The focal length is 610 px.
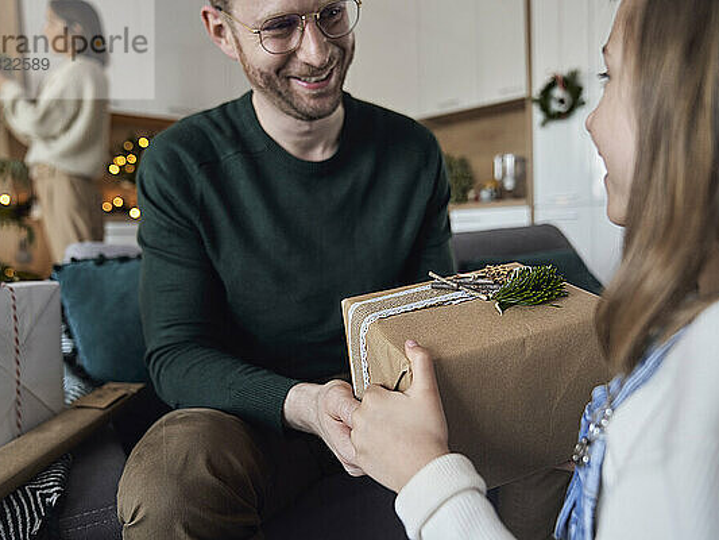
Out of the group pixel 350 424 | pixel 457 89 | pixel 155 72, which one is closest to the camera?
pixel 350 424

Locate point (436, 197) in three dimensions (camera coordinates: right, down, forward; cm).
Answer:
(13, -12, 100)

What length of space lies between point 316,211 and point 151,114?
1909mm

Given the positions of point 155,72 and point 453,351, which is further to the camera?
point 155,72

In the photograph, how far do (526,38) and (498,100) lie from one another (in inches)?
13.0

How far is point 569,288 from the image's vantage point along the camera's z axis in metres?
0.57

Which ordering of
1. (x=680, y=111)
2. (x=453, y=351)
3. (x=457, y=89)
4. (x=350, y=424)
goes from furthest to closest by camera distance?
(x=457, y=89)
(x=350, y=424)
(x=453, y=351)
(x=680, y=111)

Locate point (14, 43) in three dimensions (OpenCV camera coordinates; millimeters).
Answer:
(-1224, -801, 2142)

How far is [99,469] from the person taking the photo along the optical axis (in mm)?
757

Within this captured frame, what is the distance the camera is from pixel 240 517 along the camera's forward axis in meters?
0.60

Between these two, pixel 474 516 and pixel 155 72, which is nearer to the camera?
pixel 474 516

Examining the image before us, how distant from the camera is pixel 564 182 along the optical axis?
10.1ft

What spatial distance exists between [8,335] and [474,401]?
1.85ft

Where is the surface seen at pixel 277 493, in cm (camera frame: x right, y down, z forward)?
(-10, 27, 73)

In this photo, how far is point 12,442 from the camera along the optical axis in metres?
0.70

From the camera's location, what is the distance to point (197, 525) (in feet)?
1.84

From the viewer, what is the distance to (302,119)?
0.87 metres

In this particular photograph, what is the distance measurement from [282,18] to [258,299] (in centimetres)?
38

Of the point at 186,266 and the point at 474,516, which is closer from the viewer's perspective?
the point at 474,516

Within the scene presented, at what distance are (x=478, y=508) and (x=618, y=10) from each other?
0.35 meters

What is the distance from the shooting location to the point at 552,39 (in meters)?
3.02

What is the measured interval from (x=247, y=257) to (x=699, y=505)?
0.65 meters

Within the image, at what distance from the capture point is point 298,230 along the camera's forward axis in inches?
34.7
